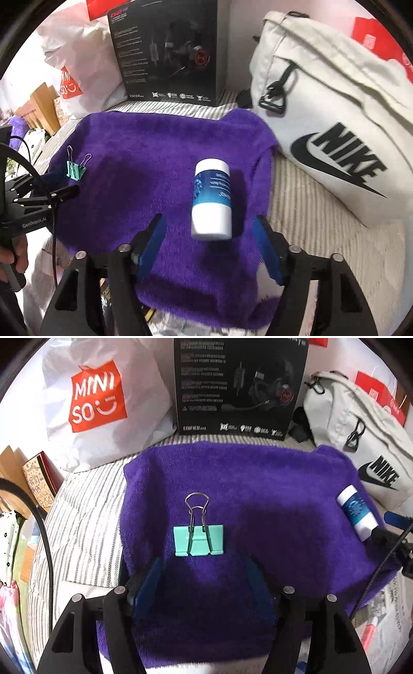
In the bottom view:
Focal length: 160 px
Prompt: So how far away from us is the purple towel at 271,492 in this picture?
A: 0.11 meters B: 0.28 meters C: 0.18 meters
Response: C

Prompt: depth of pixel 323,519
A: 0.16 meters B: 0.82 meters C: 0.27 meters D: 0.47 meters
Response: A

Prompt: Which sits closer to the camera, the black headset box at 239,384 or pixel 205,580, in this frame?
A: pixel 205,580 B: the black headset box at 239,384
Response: A

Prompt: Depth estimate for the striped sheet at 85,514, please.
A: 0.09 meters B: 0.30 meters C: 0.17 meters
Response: C

